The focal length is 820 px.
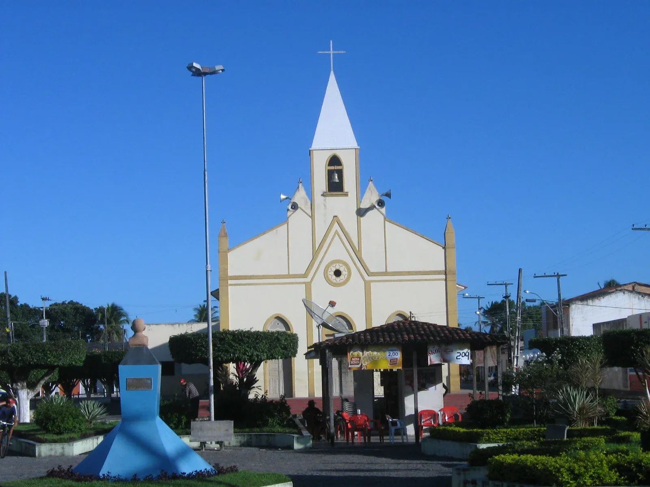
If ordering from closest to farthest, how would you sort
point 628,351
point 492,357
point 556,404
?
1. point 556,404
2. point 492,357
3. point 628,351

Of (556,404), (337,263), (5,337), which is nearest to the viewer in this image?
(556,404)

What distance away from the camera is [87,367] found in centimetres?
4494

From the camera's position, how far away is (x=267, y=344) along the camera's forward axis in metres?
32.8

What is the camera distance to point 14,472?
52.5 ft

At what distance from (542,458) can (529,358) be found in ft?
81.5

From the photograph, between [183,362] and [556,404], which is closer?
[556,404]

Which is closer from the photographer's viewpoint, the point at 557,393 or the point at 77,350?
the point at 557,393

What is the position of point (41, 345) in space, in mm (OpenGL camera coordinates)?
(-10096, -3640, -29234)

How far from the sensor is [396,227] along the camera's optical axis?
135ft

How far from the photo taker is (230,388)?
2606 cm

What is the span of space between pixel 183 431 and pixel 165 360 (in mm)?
22894

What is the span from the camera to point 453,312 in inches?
1587

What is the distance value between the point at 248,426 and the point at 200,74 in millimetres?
10032

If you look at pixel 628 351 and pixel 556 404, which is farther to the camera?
pixel 628 351

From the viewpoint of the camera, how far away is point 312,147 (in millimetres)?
41375

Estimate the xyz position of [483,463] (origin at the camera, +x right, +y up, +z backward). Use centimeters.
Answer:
(248, -344, -1283)

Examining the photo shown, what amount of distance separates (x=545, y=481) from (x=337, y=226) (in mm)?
30871

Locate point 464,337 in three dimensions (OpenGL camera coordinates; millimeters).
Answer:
(3537, -2391, -20859)

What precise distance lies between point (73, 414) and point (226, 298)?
19.5 m

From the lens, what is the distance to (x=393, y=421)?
2173cm

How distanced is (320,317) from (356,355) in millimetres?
6238

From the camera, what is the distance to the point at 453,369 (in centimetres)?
3969
